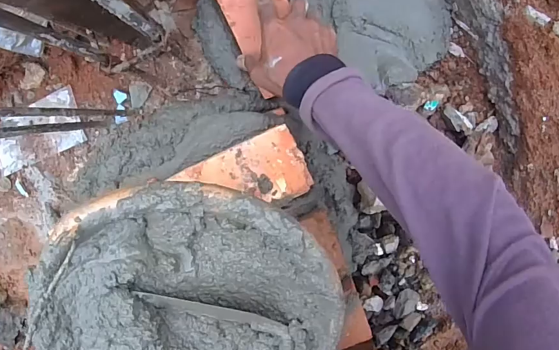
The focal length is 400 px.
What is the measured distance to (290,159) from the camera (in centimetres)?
42.4

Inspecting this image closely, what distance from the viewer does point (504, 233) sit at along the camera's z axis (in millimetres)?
250

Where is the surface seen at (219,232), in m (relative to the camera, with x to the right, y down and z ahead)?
(-0.045, 0.042, 0.290)

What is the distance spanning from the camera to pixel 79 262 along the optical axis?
0.28 metres

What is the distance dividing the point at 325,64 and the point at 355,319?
297 millimetres

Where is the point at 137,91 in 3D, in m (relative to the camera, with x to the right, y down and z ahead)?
(-0.197, -0.122, 0.529)

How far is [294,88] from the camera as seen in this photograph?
0.38 meters

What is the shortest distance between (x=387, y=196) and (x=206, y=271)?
0.527 feet

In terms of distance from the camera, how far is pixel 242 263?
11.61 inches

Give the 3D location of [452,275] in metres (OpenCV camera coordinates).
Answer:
(0.133, 0.070, 0.273)

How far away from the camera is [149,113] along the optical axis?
53.3 cm

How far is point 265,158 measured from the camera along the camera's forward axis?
0.42 m

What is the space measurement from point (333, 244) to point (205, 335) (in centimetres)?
18.5

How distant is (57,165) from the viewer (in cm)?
55.4

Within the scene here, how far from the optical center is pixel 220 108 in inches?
19.14
